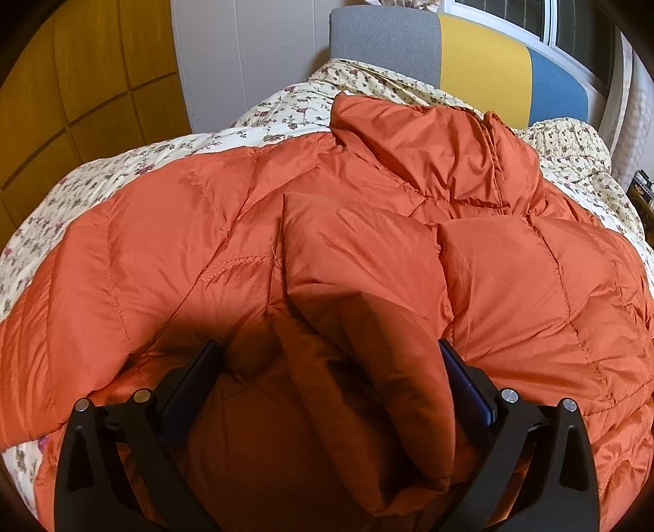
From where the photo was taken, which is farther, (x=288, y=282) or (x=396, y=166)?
(x=396, y=166)

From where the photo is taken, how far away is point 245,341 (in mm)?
103

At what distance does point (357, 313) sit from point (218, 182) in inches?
5.19

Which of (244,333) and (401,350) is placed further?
(244,333)

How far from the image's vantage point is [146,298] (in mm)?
101

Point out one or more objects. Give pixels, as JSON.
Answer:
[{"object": "yellow wooden wardrobe", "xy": [82, 82]}]

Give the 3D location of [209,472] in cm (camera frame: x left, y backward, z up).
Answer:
(4.3, -6.5, -7.4)

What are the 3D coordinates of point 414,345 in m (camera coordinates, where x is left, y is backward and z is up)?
(-0.028, -0.075, -0.023)

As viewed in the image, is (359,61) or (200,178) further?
(359,61)

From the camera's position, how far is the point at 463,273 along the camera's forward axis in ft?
0.377

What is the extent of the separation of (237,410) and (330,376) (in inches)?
1.62

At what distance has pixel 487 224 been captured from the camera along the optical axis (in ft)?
0.443

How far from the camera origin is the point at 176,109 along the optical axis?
106.9cm

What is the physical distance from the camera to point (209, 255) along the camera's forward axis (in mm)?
121

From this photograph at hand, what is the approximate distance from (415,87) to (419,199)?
73.8 cm

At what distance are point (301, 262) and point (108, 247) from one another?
0.123 m

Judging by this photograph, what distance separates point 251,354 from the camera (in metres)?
0.100

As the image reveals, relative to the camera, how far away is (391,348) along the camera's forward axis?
0.075 meters
